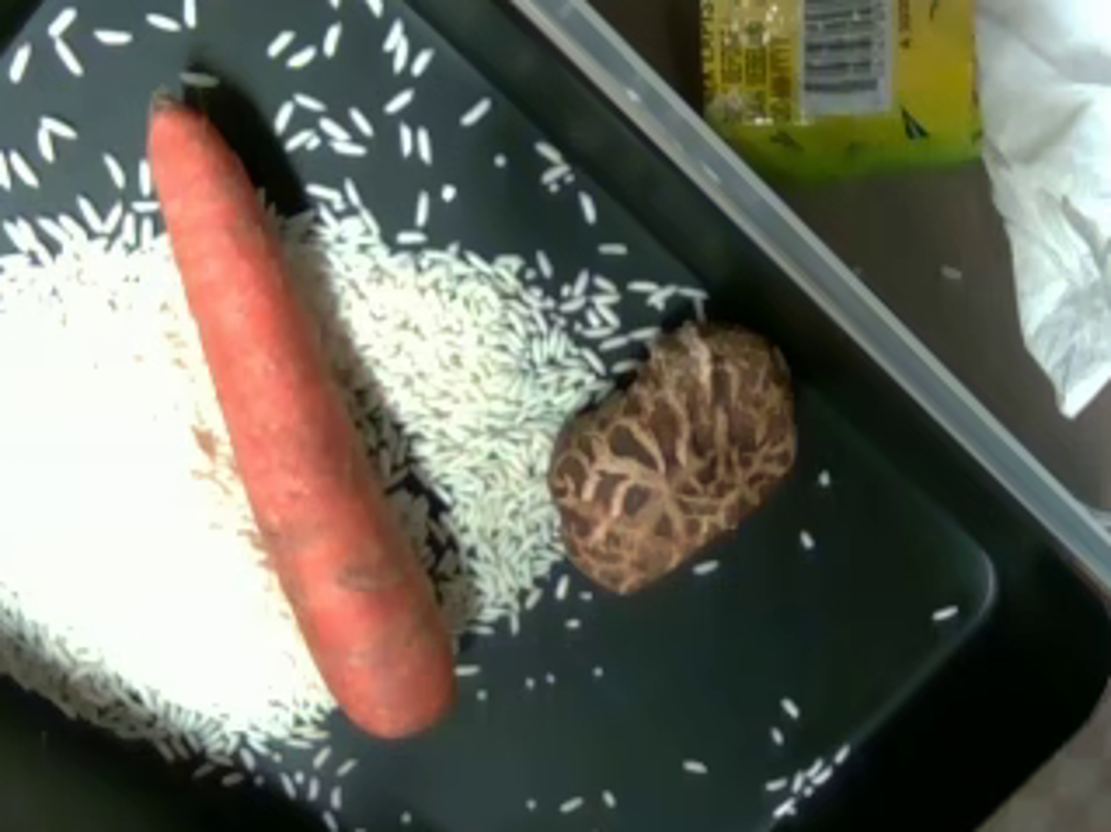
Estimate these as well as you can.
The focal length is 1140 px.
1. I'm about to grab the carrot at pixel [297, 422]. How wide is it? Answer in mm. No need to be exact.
Looks like 24 mm.
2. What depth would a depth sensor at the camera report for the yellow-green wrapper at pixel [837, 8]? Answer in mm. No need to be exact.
The yellow-green wrapper at pixel [837, 8] sits about 209 mm away.
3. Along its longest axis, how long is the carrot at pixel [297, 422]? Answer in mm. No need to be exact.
It comes to about 132 mm.
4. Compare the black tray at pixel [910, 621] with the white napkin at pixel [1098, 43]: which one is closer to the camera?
Closer: the white napkin
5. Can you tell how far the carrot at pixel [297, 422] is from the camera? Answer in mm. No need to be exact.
Roughly 220 mm.
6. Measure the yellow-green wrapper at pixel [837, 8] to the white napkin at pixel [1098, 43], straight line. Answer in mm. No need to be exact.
Somewhere around 58 mm.
